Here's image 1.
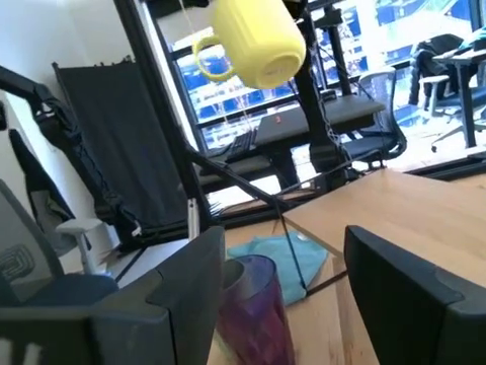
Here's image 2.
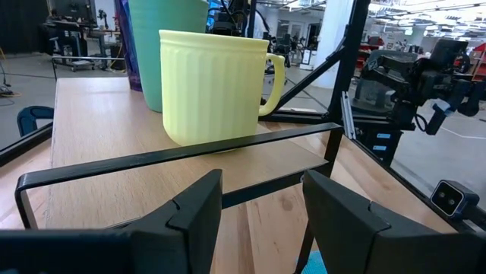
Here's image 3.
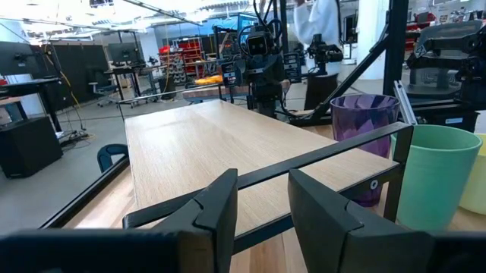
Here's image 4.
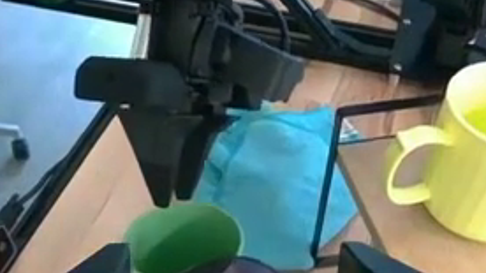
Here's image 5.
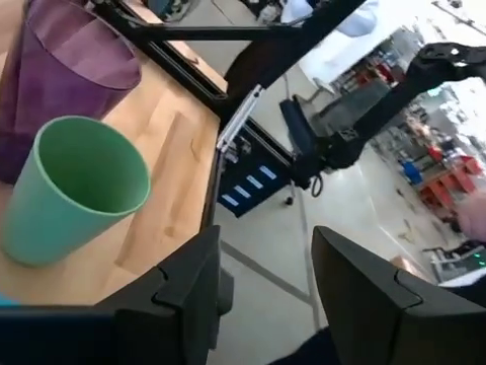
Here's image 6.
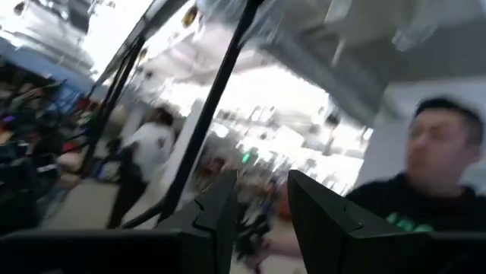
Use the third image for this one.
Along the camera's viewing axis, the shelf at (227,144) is 0.9 ft out.
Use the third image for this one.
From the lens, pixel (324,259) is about 0.2 ft away.
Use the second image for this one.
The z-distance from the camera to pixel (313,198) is 0.3 ft.
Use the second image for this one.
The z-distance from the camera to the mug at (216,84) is 0.5 ft.
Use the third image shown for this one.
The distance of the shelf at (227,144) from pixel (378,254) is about 0.8 ft.
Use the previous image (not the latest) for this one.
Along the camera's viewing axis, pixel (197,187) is 1.7 ft out.
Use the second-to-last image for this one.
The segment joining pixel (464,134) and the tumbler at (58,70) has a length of 16.8 ft.
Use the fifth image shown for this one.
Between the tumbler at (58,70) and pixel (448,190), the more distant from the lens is pixel (448,190).
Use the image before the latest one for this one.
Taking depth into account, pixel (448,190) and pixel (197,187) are 17.0 ft apart.
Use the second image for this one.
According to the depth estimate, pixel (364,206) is 0.2 ft from the camera.
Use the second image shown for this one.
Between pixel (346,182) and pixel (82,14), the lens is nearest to pixel (346,182).
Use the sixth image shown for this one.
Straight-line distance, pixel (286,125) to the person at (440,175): 10.2 ft.
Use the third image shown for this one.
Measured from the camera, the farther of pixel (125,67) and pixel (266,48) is pixel (125,67).
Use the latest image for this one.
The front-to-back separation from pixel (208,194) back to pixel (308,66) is 9.0 ft.
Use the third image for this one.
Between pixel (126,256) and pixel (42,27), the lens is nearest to pixel (126,256).
